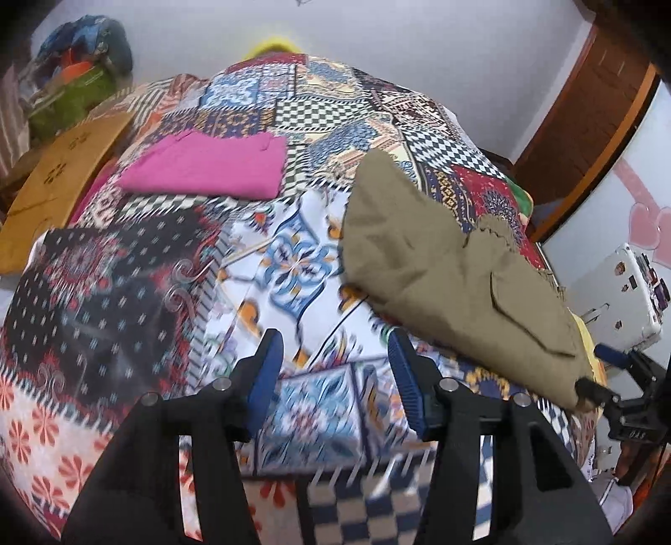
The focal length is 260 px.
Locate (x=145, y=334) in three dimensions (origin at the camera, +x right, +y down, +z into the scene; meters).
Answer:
(-0.150, 0.050, 0.156)

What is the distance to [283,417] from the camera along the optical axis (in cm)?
14.0

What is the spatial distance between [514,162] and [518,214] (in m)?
2.13

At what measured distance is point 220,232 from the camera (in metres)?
0.22

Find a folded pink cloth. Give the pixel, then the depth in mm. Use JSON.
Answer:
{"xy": [206, 166], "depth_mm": 296}

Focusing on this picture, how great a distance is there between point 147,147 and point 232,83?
0.27 meters

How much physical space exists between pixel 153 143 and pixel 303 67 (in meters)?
0.41

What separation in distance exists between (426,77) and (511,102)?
81.8 centimetres

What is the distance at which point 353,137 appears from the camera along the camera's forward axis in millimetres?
338

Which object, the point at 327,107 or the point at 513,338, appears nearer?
the point at 513,338

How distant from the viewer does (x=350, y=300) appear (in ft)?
0.65

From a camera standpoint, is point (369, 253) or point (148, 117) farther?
point (148, 117)

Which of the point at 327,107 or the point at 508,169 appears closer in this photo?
the point at 327,107

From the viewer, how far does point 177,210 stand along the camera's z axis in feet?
0.77

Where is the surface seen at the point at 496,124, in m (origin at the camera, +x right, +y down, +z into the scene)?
(1.306, -1.195, 1.566)

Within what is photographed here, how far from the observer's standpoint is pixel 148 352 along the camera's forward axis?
6.02 inches

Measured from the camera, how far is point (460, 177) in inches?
14.87

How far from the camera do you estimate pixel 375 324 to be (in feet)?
0.60
